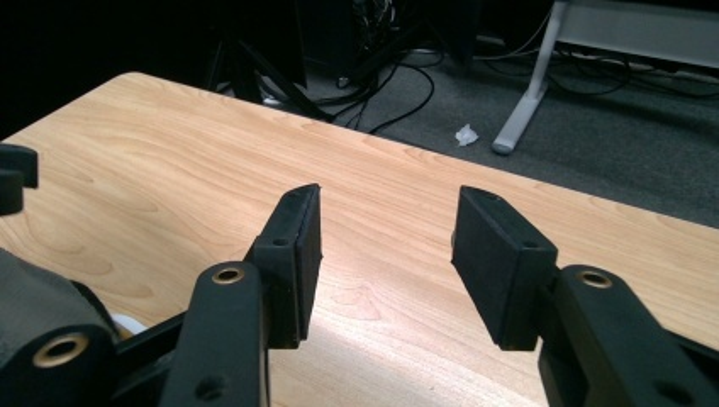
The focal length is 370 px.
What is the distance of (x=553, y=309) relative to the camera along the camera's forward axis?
0.07m

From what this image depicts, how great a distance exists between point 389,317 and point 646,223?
0.697ft

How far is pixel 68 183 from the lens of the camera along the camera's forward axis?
0.37m

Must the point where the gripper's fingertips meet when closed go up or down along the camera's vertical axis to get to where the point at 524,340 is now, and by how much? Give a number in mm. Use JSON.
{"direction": "down", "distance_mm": 23}

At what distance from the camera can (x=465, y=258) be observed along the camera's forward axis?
99 millimetres

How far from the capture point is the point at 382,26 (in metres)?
1.61

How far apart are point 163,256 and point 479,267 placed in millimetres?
285

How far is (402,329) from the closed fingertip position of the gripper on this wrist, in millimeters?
152

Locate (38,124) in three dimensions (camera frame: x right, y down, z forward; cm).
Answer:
(-40.3, -9.9, 46.0)

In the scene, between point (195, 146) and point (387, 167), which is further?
point (195, 146)

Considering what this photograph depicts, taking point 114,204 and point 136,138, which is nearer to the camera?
point 114,204

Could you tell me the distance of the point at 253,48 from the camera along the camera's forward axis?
1360 millimetres

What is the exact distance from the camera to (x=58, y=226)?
0.34m

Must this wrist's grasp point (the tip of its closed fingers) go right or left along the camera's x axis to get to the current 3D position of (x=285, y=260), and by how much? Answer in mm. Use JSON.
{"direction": "left", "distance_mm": 23}

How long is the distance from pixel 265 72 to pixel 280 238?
4.730ft

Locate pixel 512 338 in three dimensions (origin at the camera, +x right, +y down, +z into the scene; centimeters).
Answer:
(3.3, 2.9, 7.9)

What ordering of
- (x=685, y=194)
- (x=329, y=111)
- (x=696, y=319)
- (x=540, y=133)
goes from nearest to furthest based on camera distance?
(x=696, y=319), (x=685, y=194), (x=540, y=133), (x=329, y=111)

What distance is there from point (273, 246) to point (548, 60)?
1.51 m

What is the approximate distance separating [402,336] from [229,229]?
0.17m

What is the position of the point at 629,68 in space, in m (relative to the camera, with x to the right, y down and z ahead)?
(1.140, -0.566, 1.538)

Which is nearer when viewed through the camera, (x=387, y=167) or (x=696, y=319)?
(x=696, y=319)

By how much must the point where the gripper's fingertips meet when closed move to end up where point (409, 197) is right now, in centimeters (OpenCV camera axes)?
(3.5, -1.1, 20.8)

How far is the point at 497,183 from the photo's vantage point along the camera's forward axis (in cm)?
32.1

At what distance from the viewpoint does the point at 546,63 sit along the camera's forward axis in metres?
1.31

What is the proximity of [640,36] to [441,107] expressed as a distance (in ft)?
2.16

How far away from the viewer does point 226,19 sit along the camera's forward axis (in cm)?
128.0

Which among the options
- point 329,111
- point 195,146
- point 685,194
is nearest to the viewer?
point 195,146
